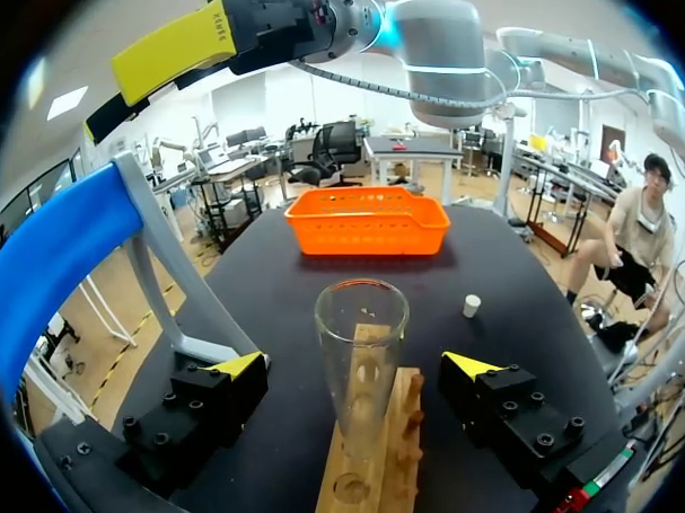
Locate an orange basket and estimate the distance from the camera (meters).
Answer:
(368, 222), 0.395 meters

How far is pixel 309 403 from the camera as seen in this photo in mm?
218

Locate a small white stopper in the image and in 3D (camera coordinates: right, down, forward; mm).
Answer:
(472, 306), at (171, 64, 279)

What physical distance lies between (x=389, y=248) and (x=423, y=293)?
11.5 cm

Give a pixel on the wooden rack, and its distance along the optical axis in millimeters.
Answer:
(372, 472), 96 millimeters

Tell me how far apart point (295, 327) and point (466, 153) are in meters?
4.953

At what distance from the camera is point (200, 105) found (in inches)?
168.70

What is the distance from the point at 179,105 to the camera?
3690 mm

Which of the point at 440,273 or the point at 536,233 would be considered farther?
the point at 536,233

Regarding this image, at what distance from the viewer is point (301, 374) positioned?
0.249 metres

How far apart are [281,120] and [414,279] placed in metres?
5.540

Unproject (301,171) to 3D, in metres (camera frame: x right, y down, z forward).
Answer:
(-0.378, -0.786, 2.105)

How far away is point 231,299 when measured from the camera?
0.371 m

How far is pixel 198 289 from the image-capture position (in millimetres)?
191

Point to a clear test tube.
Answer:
(361, 360)

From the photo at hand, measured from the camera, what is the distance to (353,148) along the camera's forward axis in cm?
287.2

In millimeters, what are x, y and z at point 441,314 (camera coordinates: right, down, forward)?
(138, 79, 306)

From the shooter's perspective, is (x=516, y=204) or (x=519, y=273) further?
(x=516, y=204)

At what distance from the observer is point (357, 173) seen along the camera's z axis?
3766 mm

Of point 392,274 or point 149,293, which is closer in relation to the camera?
point 149,293

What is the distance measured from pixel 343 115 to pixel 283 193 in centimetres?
303.2
